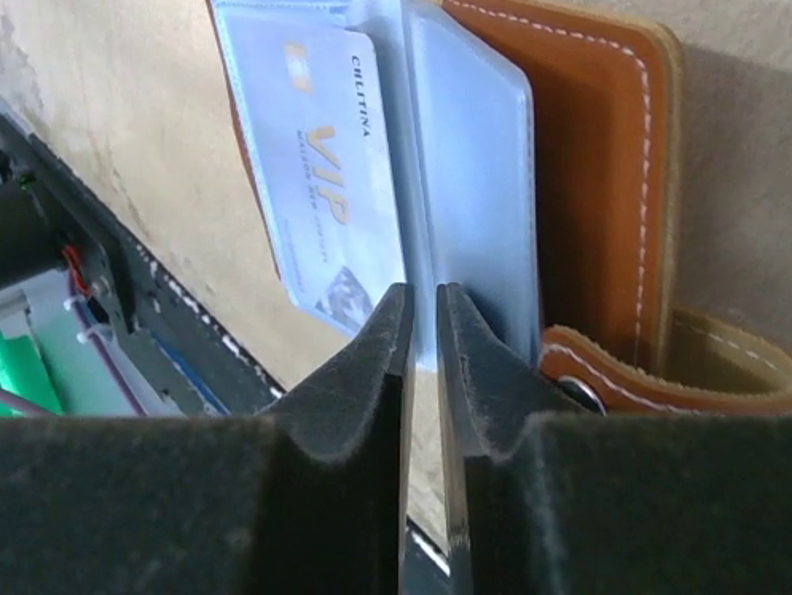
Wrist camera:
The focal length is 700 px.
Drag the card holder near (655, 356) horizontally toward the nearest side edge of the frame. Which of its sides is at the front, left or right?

right

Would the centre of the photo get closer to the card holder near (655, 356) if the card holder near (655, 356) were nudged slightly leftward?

yes

